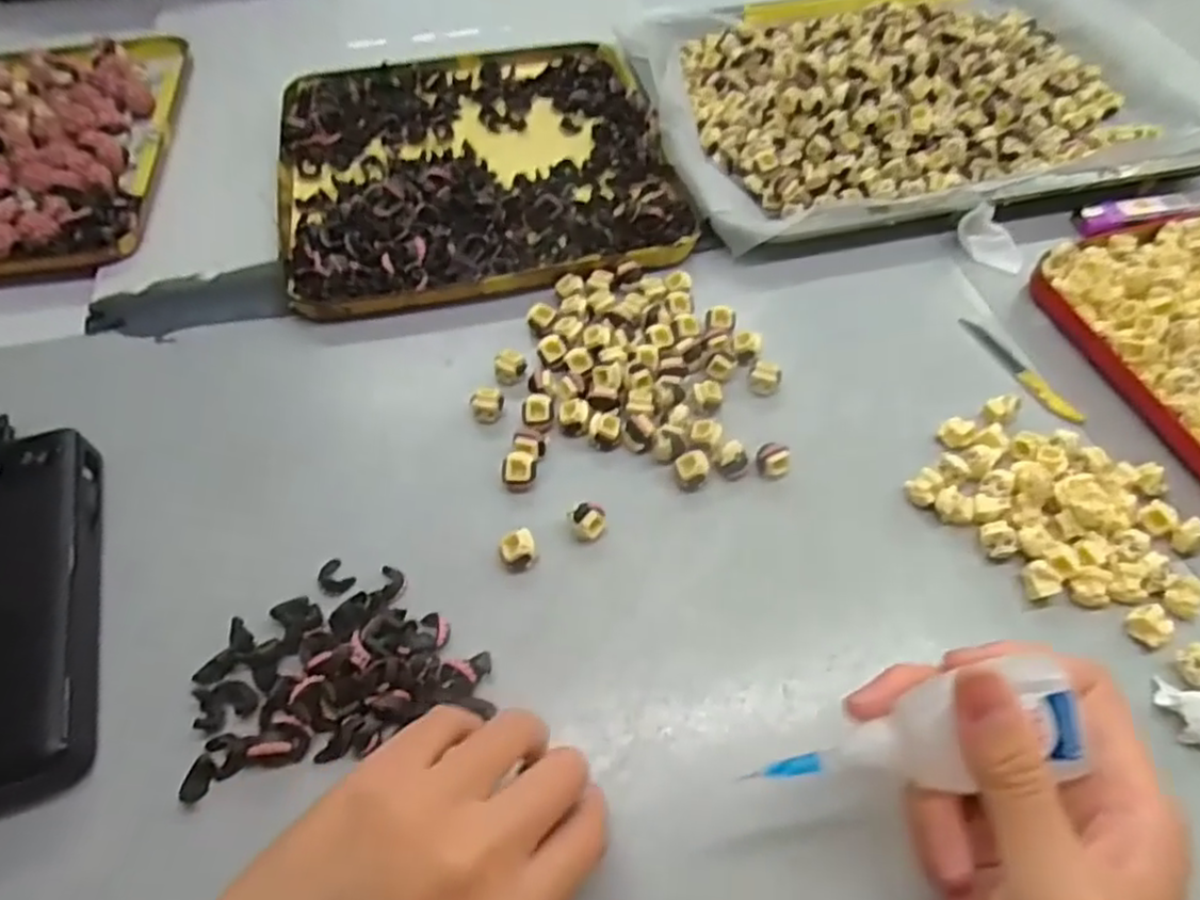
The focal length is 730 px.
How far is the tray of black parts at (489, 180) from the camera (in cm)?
46.9
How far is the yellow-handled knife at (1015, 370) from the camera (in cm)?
38.7
